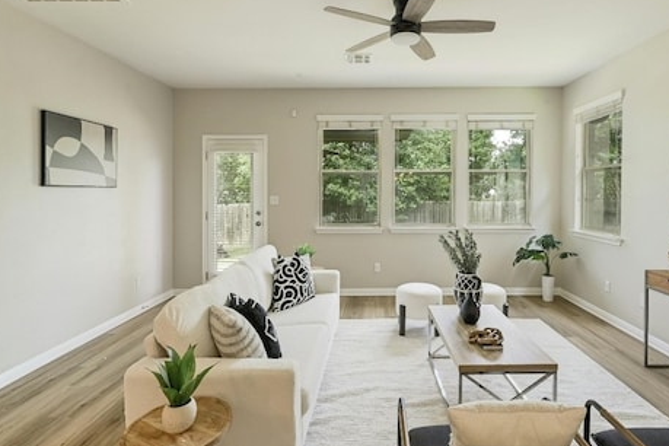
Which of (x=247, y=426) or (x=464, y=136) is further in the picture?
(x=464, y=136)

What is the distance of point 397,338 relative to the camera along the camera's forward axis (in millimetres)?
3943

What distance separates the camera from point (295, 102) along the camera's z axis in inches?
219

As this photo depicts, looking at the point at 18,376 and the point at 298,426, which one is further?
the point at 18,376

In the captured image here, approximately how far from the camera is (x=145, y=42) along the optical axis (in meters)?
3.93

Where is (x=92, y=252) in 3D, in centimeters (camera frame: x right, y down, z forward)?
(-227, 27, 419)

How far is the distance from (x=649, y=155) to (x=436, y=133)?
8.14ft

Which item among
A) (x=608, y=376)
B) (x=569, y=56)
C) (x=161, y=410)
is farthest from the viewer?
(x=569, y=56)

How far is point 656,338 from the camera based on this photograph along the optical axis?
3625mm

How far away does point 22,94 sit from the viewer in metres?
3.31

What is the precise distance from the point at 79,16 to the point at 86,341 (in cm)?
281

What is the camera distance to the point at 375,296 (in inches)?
218

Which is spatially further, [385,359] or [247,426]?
[385,359]

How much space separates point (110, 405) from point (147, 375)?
1.26 m

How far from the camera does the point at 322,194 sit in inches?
224

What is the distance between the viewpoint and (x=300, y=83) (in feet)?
17.4

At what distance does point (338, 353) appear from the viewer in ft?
11.9

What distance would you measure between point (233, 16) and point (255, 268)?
1985 mm

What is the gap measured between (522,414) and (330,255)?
4548 mm

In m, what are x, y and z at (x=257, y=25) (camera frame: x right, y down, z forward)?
(-0.63, -1.63, 3.42)

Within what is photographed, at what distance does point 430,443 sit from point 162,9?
3332mm

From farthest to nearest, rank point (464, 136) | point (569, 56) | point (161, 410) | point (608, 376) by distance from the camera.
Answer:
point (464, 136) → point (569, 56) → point (608, 376) → point (161, 410)

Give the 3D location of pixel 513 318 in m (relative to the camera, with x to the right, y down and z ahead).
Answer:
(1.95, 1.02, 4.50)
